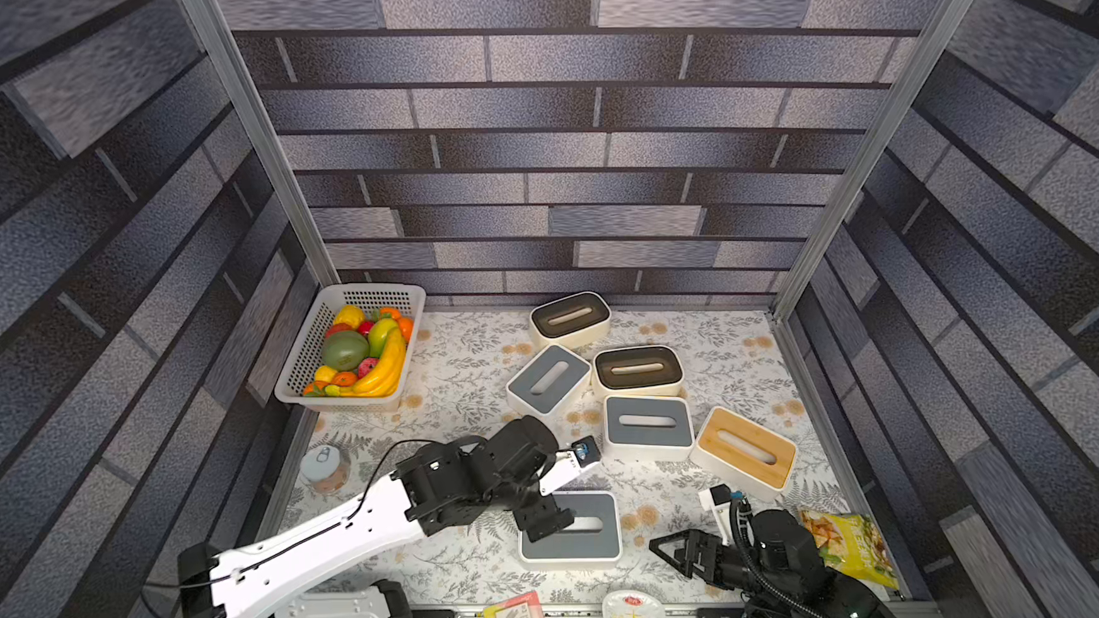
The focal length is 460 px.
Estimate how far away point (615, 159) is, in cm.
96.4
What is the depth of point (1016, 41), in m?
0.65
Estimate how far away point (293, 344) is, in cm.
102.6
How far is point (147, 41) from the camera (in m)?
0.65
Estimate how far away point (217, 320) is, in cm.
78.4
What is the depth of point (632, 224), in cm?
108.9
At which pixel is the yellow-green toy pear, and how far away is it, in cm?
(379, 329), 107.7 cm
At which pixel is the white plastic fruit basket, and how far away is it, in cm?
(351, 349), 104.1 cm
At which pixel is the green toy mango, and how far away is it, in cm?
(345, 350), 103.0 cm
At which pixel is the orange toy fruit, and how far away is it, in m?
(405, 324), 1.117 m
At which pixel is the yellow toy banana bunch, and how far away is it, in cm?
(381, 381), 97.9 cm
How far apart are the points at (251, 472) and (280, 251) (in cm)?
46.0
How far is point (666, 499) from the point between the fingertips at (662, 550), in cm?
17.1
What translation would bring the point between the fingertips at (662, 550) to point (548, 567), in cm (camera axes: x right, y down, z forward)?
-18.5, 6.2, 7.3
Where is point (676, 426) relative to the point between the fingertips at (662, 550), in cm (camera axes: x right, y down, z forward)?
8.5, -16.7, 21.3
